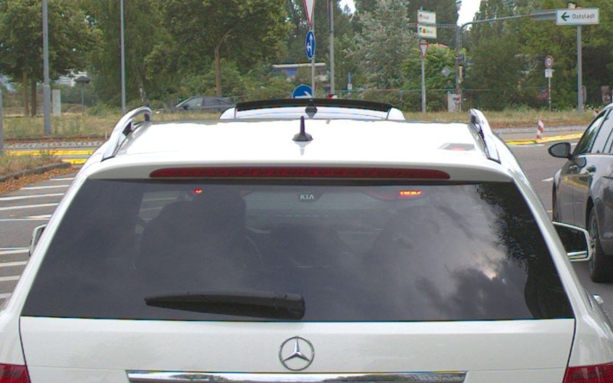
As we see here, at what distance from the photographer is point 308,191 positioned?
5104mm

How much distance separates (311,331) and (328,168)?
487mm

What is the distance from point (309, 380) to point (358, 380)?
11 centimetres

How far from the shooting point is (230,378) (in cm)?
480

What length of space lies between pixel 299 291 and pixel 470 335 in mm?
405

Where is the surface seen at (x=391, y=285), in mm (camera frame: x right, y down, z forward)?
(232, 255, 5793)

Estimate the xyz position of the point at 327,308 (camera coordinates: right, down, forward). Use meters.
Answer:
(0.05, 0.27, 4.84)

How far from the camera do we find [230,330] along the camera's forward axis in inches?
191

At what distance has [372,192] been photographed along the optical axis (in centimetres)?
510

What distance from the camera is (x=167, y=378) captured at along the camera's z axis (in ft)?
15.8

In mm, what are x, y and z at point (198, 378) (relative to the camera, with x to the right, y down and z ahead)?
(-244, 421, 4817)

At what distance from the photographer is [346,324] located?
4847 mm

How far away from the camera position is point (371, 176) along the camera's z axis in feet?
16.8

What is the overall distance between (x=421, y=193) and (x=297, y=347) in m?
0.54

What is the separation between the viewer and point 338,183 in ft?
16.7

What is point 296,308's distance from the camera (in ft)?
16.0
